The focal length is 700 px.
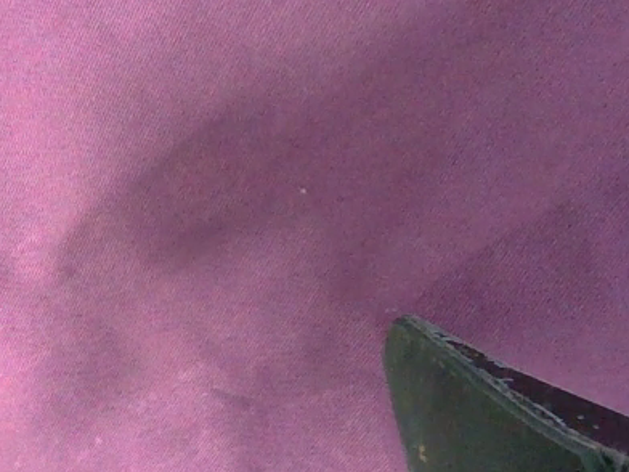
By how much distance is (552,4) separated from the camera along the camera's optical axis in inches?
5.52

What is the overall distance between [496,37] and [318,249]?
0.183ft

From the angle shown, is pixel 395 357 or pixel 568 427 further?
pixel 395 357

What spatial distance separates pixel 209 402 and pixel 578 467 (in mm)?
107

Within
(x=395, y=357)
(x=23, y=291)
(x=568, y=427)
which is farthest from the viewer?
(x=23, y=291)

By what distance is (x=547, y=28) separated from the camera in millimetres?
142

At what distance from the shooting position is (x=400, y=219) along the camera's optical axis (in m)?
0.154

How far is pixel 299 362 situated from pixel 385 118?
6.0 centimetres

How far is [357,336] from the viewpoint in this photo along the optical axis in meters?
0.163

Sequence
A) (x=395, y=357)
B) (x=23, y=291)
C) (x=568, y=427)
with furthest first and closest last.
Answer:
(x=23, y=291)
(x=395, y=357)
(x=568, y=427)

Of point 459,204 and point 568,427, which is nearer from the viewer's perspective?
point 568,427

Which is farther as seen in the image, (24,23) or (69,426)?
(69,426)

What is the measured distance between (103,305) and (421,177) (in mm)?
81

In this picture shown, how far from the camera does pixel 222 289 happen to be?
162 mm

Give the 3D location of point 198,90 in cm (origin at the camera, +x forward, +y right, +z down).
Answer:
(15.0, -2.5, -3.2)

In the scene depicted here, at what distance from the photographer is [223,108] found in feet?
0.493

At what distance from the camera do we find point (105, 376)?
0.172 m

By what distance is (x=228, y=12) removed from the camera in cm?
14.5

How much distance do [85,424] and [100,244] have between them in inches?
2.02

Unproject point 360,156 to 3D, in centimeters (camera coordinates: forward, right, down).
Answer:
(15.1, 0.9, -1.7)

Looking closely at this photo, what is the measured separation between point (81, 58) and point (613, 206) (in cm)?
11.6

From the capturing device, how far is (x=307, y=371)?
166 millimetres

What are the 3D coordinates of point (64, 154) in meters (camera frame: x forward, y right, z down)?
(0.156, -0.058, -0.019)
